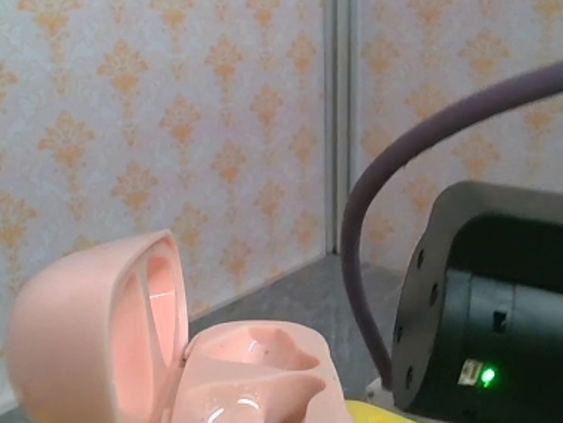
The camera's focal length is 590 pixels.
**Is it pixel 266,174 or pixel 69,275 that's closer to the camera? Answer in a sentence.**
Pretty sure it's pixel 69,275.

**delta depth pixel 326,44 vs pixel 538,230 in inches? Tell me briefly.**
26.4 inches behind.

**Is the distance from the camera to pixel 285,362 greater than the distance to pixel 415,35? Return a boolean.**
false

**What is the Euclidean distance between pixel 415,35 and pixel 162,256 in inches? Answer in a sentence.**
It's about 29.3 inches.

